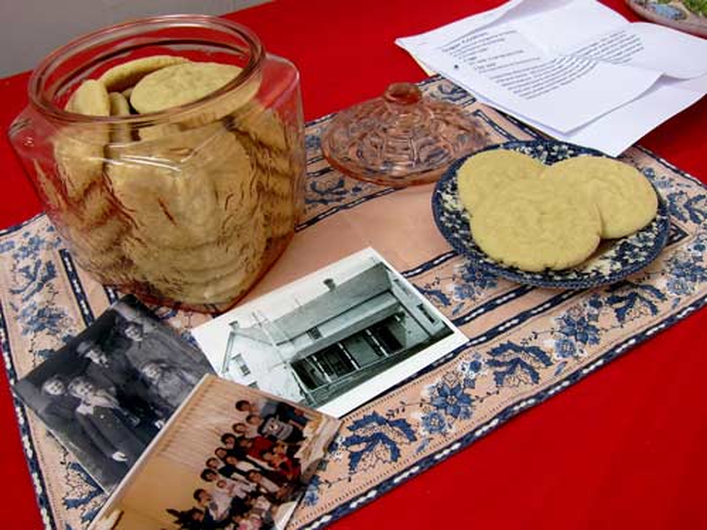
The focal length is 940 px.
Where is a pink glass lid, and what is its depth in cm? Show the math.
Location: (400, 137)
Edge pixels: (321, 146), (481, 130)
Size in pixels = √((481 − 321)² + (146 − 130)²) = 161 px
Physical size ≈ 13.3 cm
Depth = focal length × physical size ÷ size in pixels = 940 × 13.3 ÷ 161 = 77.7 cm
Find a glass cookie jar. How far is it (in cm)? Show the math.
Location: (168, 163)
Edge pixels: (38, 67), (284, 248)
Size in pixels = √((284 − 38)² + (248 − 67)²) = 305 px
Physical size ≈ 19.9 cm
Depth = focal length × physical size ÷ size in pixels = 940 × 19.9 ÷ 305 = 61.3 cm
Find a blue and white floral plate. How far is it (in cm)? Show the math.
Location: (577, 276)
Edge pixels: (433, 199), (656, 256)
Size in pixels = √((656 − 433)² + (256 − 199)²) = 230 px
Physical size ≈ 15.8 cm
Depth = focal length × physical size ÷ size in pixels = 940 × 15.8 ÷ 230 = 64.6 cm
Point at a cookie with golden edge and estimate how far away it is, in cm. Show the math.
Location: (538, 225)
Edge pixels: (471, 224), (600, 226)
Size in pixels = √((600 − 471)² + (226 − 224)²) = 129 px
Physical size ≈ 8.7 cm
Depth = focal length × physical size ÷ size in pixels = 940 × 8.7 ÷ 129 = 63.4 cm
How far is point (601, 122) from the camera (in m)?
0.796
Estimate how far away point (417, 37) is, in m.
0.946
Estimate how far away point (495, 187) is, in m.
0.680
